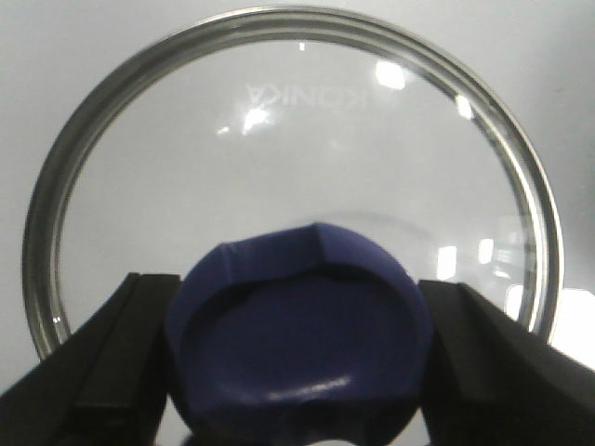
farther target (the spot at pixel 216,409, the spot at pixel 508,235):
spot at pixel 508,235
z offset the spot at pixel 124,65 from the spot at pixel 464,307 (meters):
0.06
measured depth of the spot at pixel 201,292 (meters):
0.08
